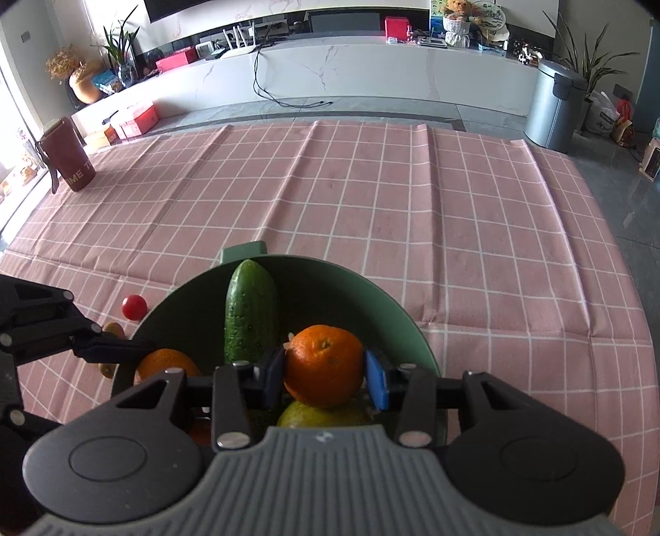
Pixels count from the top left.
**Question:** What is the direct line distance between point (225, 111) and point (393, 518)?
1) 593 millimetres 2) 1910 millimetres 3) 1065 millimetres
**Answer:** 2)

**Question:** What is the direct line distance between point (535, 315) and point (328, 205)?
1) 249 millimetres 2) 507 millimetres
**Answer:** 1)

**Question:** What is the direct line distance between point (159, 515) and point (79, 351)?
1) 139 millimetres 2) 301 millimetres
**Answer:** 1)

